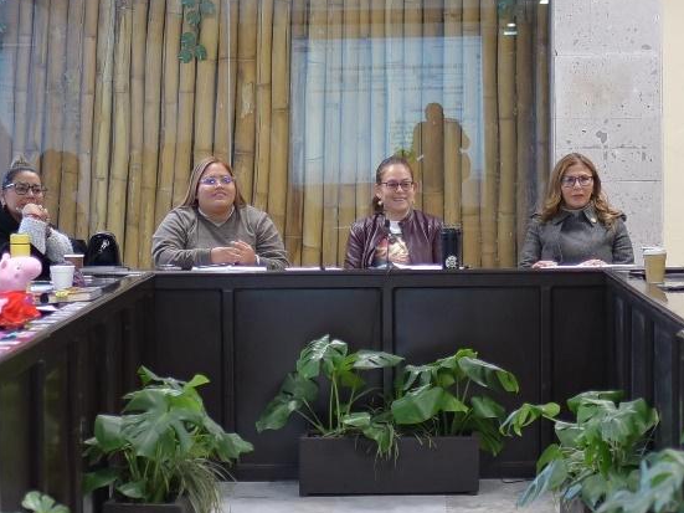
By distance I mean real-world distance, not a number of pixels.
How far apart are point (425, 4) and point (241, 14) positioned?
1014 millimetres

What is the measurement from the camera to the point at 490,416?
7.28 metres

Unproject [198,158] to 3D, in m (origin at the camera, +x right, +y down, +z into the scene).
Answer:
(-0.80, -0.54, 10.36)

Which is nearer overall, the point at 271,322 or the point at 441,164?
the point at 271,322

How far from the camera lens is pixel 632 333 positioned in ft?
22.5

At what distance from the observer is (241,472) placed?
778 cm

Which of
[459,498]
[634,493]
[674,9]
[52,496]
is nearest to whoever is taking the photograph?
[634,493]

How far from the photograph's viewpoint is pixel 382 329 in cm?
779

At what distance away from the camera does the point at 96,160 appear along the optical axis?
1039 cm

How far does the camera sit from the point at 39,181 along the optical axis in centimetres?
797

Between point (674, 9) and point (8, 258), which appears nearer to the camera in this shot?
point (8, 258)

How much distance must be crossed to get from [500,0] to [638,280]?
3.35 meters

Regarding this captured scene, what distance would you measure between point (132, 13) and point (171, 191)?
101 centimetres

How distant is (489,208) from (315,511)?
3537 mm

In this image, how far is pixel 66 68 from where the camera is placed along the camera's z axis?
10385mm

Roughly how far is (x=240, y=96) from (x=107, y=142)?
2.56 ft

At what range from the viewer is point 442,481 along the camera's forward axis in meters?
7.32

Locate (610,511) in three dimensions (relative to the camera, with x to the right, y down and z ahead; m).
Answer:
(0.59, 0.56, 4.05)

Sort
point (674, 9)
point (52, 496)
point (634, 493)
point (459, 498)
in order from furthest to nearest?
point (674, 9)
point (459, 498)
point (52, 496)
point (634, 493)

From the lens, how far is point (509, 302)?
25.4 feet

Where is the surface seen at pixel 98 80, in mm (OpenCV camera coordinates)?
(-1343, -970, 10375)

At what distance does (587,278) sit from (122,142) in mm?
3529

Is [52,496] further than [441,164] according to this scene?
No
